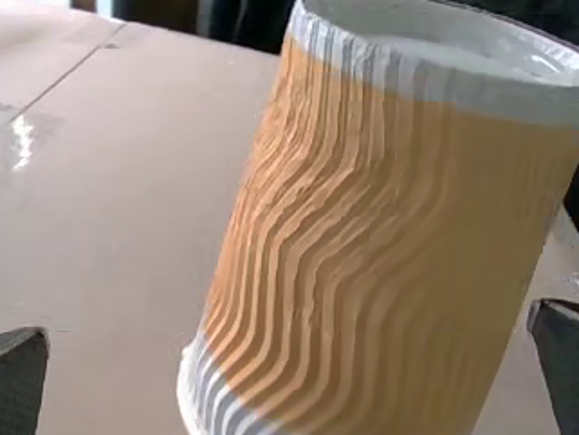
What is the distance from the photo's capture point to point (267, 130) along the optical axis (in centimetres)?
11.9

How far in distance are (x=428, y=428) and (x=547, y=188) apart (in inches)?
1.73

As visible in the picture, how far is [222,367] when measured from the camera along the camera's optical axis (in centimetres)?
12.6

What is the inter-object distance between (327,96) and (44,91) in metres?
0.471

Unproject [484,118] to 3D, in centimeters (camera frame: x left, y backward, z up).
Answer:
(-2.5, -9.8, 1.3)

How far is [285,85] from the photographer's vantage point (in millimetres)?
112

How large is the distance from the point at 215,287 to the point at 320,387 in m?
0.028

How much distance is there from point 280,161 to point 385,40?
0.024 m

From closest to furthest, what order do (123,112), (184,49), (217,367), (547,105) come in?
(547,105) < (217,367) < (123,112) < (184,49)

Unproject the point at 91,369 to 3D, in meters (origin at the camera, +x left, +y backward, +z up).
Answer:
(0.079, -0.277, -0.060)

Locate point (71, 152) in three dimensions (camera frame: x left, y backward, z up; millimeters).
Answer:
(137, -448, 41)

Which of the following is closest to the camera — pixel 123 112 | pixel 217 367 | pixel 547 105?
pixel 547 105

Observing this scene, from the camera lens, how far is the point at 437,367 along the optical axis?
0.116m

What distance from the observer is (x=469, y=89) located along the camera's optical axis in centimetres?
9.8

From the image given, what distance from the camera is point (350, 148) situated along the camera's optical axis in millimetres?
106

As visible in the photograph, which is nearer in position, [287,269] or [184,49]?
[287,269]

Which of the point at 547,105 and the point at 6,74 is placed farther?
the point at 6,74

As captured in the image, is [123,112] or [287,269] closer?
[287,269]

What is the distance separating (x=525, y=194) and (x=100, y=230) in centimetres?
29.7

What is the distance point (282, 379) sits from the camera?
118 mm

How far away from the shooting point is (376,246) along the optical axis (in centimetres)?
10.8

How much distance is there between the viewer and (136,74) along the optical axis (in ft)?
1.971

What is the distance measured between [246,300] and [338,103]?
0.037 m
